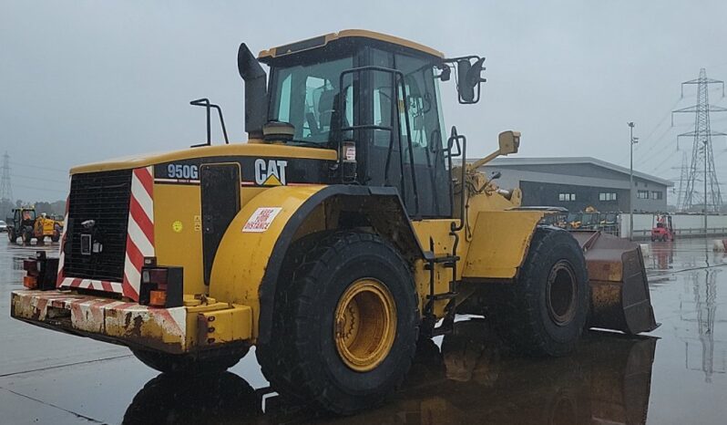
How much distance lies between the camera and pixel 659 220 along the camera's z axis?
44.3m

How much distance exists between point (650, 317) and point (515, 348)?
88.8 inches

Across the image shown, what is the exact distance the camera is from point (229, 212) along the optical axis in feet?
16.3

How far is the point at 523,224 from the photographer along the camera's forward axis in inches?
266

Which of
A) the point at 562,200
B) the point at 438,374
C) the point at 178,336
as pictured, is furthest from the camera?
the point at 562,200

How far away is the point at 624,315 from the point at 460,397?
10.3 feet

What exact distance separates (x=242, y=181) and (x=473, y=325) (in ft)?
16.1

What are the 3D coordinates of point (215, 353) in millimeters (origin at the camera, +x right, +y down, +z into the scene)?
(-935, 889, 4426)

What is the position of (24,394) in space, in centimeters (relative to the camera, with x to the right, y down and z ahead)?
(-280, 150, 577)

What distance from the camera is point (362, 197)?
5367 mm

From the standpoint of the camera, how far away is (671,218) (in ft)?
162

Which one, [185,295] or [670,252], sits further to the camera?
[670,252]

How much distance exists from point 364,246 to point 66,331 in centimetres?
215

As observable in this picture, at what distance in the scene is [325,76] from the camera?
238 inches

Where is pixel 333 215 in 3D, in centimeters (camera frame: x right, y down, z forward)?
(-23, 2, 545)

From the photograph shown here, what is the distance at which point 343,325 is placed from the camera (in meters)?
5.05

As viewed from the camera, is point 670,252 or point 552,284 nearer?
point 552,284

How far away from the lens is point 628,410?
5164 mm

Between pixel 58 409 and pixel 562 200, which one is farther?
pixel 562 200

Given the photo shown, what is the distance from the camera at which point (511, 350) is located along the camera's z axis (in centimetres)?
708

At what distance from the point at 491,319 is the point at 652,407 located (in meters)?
2.06

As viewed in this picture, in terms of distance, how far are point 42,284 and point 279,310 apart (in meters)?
2.17

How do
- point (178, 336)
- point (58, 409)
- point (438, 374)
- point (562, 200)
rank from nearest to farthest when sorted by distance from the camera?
point (178, 336) → point (58, 409) → point (438, 374) → point (562, 200)
